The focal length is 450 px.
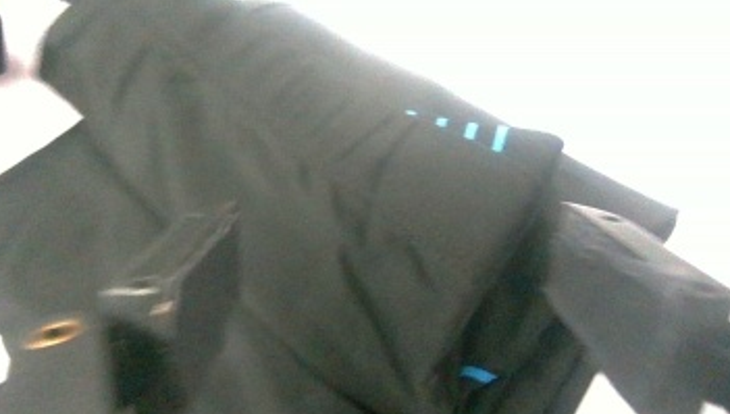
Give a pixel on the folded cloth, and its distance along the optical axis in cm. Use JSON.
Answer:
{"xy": [325, 229], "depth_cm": 12.5}

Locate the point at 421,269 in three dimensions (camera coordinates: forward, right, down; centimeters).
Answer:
(11.0, 1.4, 1.5)

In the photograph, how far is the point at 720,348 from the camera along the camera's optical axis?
2.53 inches

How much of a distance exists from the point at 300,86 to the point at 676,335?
0.385ft

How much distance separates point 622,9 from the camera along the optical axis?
0.647 feet

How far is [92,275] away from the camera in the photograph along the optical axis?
0.477ft

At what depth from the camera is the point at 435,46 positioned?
19.9cm

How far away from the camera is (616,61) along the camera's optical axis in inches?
7.12

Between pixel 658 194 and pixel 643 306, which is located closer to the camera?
pixel 643 306

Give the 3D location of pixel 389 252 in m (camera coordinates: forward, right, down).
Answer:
(0.115, 0.006, 0.012)

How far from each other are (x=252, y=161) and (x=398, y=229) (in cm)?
5.4

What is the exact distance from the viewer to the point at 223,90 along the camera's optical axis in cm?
15.0

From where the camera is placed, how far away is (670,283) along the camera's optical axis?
0.068m

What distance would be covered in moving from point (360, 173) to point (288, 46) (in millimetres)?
56

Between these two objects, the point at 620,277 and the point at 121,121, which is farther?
the point at 121,121

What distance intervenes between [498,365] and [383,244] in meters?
0.039

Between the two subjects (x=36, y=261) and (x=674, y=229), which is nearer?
(x=674, y=229)

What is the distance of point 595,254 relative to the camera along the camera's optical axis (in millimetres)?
82
